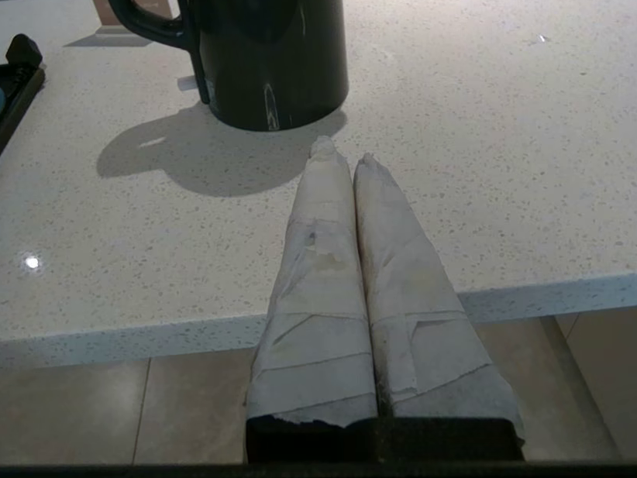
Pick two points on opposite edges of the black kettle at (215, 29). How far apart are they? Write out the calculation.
True size ≈ 18.1 cm
Endpoints: (127, 29), (344, 29)
Apparent size = 344 - 127 = 217 px
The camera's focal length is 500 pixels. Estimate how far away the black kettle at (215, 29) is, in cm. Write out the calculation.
Depth = focal length · true size / apparent size = 500 · 18.1 / 217 = 41.7 cm
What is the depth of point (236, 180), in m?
0.40
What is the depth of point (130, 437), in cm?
109.6
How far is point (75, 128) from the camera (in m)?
0.48
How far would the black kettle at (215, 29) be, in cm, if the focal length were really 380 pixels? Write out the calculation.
Depth = focal length · true size / apparent size = 380 · 18.1 / 217 = 31.7 cm
